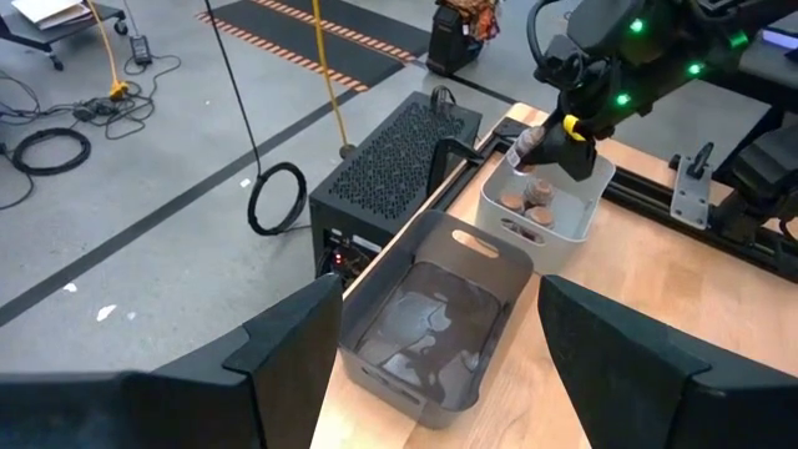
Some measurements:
- the dark grey bin located at (428, 307) offset above or below gripper aim (wrist camera) (cm; positive means up): -19.0
- fingertip-to-light grey bin located at (555, 243) distance (cm): 39.9
- the dark grey bin located at (428, 307) offset from the jaw tips along pointing direction (cm): 31.3
